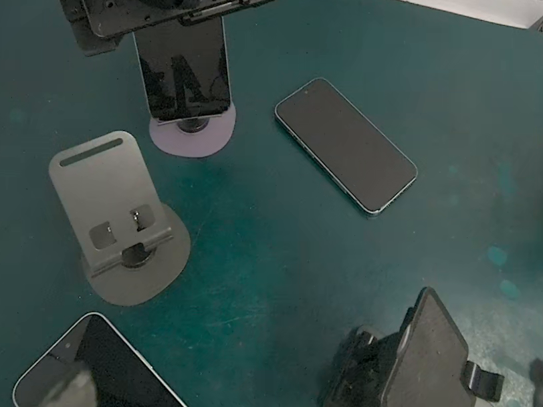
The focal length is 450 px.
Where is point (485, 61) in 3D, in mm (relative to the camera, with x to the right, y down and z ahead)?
(256, -160, 499)

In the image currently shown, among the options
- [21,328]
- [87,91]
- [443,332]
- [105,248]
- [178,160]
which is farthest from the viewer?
[87,91]

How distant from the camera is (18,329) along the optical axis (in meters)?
0.371

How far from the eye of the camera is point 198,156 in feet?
1.434

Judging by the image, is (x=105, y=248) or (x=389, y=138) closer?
(x=105, y=248)

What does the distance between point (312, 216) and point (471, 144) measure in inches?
7.34

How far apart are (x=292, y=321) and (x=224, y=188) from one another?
5.03 inches

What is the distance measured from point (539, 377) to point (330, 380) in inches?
10.70

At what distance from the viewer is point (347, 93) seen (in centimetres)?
47.4

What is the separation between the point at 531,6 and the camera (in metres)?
0.551

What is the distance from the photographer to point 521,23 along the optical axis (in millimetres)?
574

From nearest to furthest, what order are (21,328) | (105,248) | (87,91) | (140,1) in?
(140,1)
(105,248)
(21,328)
(87,91)

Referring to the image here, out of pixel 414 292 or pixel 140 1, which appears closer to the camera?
pixel 140 1

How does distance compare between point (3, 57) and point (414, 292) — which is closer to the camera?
point (414, 292)

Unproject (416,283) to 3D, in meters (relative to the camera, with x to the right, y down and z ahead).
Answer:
(0.125, 0.062, 0.386)

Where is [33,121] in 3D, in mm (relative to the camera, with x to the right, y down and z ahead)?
(-229, -77, 454)

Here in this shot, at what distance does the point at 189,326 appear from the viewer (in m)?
0.372

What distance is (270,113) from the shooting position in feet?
1.518

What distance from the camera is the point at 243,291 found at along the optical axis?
0.383 metres

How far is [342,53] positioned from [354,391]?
330 millimetres

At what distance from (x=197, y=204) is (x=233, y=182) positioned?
0.038 metres

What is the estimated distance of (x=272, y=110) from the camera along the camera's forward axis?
46.4cm

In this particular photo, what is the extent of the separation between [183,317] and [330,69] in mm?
286
